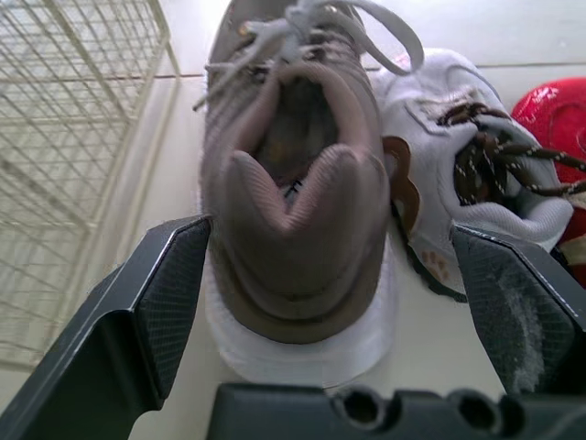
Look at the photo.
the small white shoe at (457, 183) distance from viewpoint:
147 mm
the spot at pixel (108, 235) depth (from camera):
198 mm
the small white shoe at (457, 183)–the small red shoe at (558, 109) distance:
75 mm
